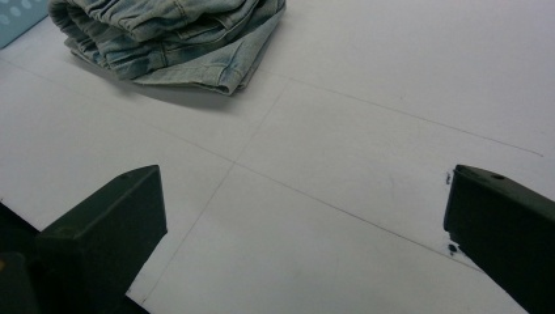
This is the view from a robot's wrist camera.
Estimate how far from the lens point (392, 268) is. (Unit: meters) 0.165 meters.
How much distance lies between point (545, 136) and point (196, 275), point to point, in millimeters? 251 millimeters.
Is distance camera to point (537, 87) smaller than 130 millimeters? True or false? False.
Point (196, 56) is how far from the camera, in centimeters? 25.9 centimeters.
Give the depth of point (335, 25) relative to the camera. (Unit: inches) 11.0 inches.
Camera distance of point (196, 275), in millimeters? 177 millimeters.
